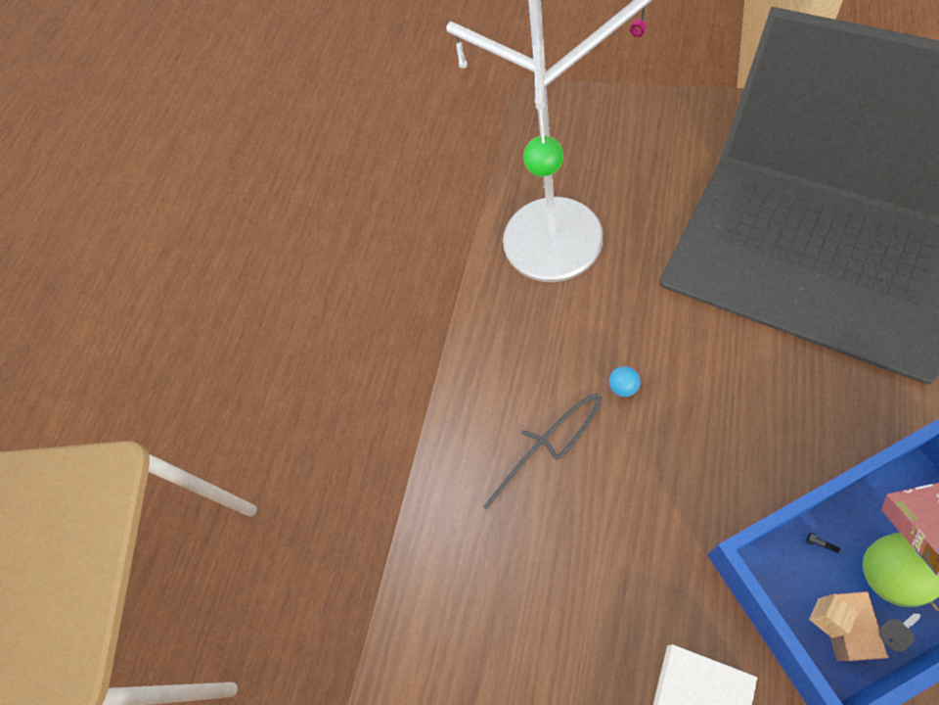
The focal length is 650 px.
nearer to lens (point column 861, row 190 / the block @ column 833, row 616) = The block @ column 833, row 616
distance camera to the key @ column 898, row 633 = 66.9 cm
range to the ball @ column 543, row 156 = 68.8 cm
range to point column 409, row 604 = 80.5 cm
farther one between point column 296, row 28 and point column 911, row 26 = Point column 296, row 28
